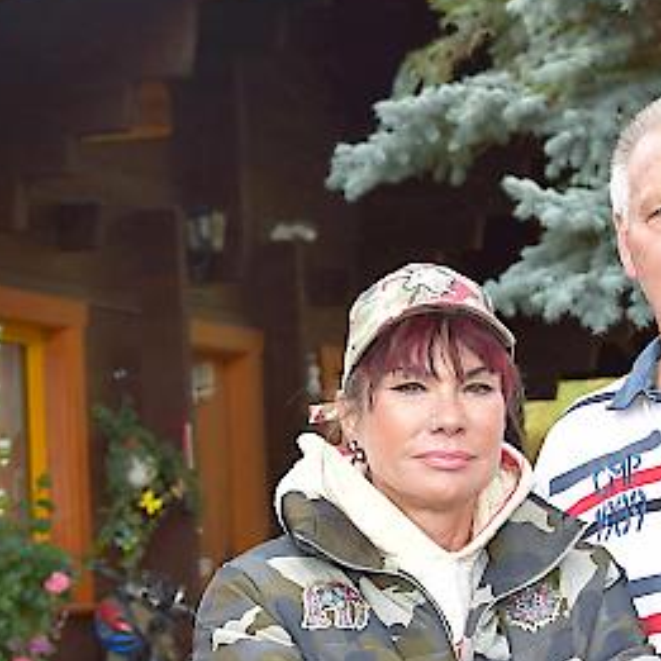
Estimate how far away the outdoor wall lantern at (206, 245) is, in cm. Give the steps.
Opposite edges: (206, 209), (206, 281)
Physical span ≈ 32.1 cm
Span in the image = 281 − 209 = 72 px
Focal length ≈ 1990 px
Depth = focal length × physical span / span in the image = 1990 × 32.1 / 72 = 887.2 cm
